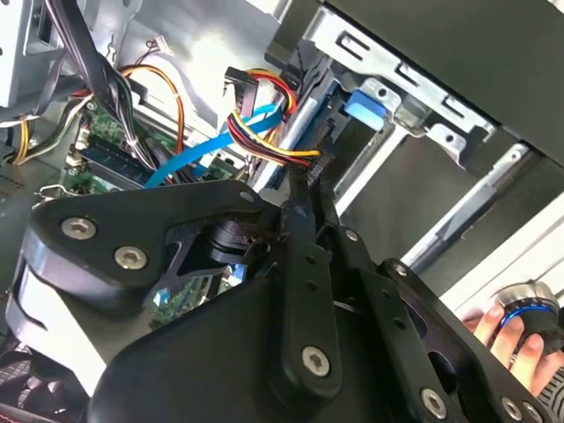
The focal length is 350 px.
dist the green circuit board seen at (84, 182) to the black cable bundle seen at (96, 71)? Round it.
Approximately 18 centimeters

